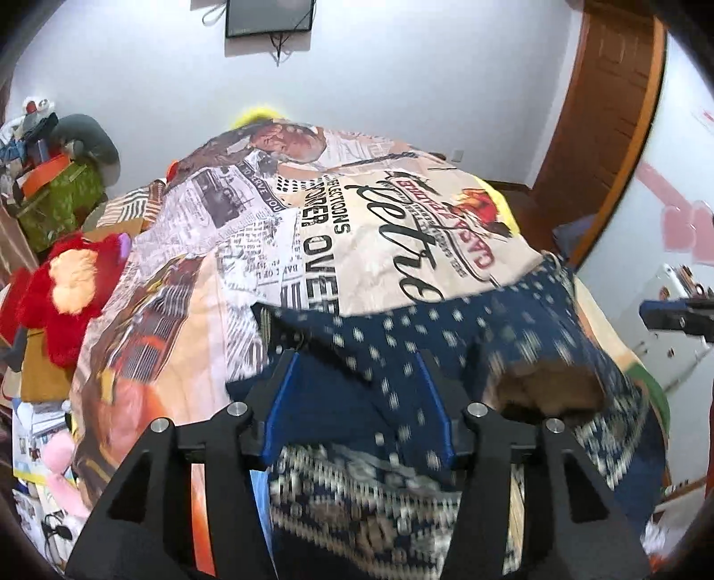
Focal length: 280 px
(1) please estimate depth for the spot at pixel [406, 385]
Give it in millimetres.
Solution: 255
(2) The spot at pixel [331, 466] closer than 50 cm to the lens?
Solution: Yes.
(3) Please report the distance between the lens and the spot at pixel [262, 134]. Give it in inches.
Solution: 23.5
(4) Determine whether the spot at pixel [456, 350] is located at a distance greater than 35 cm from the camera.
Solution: No.
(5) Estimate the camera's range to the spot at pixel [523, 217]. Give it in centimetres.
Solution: 170.9
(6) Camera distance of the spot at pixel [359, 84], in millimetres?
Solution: 1158
